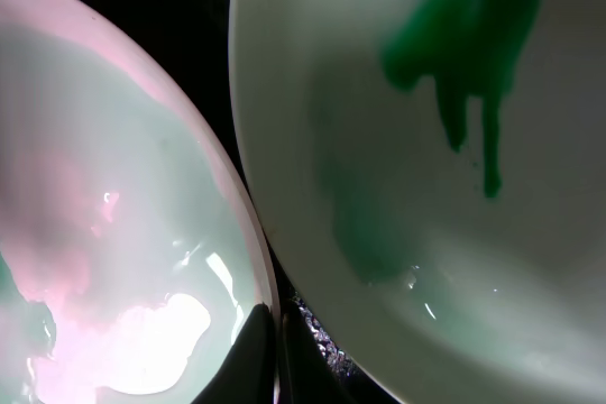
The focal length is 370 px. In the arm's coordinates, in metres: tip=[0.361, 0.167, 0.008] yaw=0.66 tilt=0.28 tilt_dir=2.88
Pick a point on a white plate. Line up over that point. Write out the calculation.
White plate: at (459, 276)
Spot straight below the gripper: (274, 314)
Gap right in the image ≈ 0.048 m
Gap up in the image ≈ 0.016 m
Image right, in the arm's axes = (cos(yaw), sin(yaw)) = (cos(0.66), sin(0.66)) = (0.790, 0.613)
Image up, in the arm's axes = (-sin(yaw), cos(yaw)) = (-0.613, 0.790)
Move = gap right · image right + gap up · image up = 0.048 · (0.790, 0.613) + 0.016 · (-0.613, 0.790) = (0.028, 0.042) m
Target = tip + move = (0.361, 0.167) + (0.028, 0.042) = (0.389, 0.209) m
Length of the move = √(0.028² + 0.042²) = 0.050 m
Lined up to begin with (within 0.02 m)? 0.050 ≥ 0.02, so no
